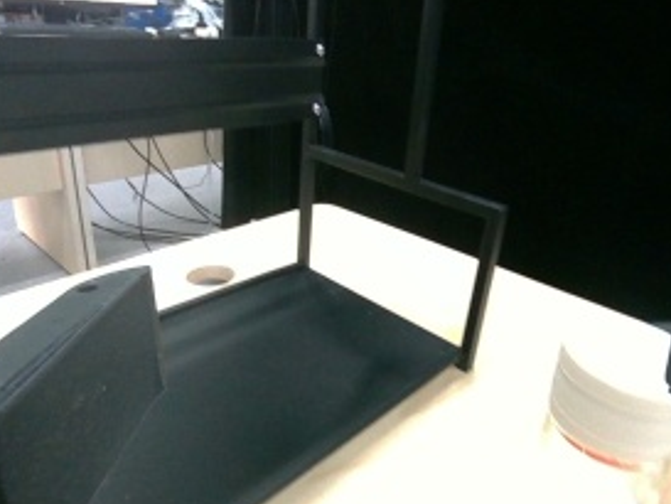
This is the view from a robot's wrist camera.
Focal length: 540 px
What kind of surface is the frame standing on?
It stands on a pale tabletop with a round hole in it.
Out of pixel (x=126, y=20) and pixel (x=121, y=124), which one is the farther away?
pixel (x=126, y=20)
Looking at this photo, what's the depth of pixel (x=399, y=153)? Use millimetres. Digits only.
1339
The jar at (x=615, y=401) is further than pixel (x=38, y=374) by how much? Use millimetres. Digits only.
113
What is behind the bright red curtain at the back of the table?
The curtain is black, not red.
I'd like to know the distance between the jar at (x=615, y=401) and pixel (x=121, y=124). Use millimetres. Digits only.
321
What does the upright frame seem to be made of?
Black-painted metal
